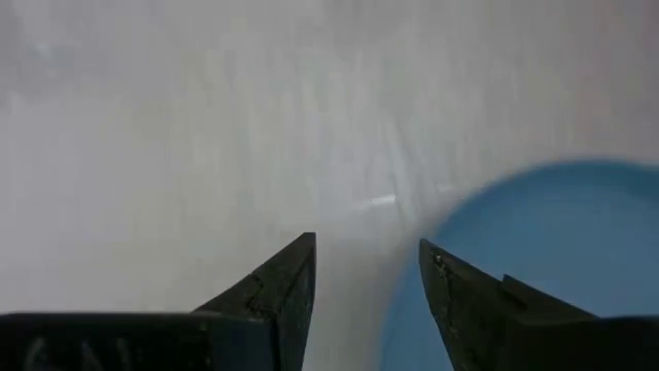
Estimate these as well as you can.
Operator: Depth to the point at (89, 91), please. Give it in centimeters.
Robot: 21.4
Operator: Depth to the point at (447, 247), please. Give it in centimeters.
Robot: 17.7
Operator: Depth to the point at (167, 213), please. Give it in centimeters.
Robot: 19.4
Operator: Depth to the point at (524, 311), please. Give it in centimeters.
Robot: 5.8
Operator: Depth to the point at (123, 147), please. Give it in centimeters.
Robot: 20.4
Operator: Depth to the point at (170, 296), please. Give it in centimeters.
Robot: 18.5
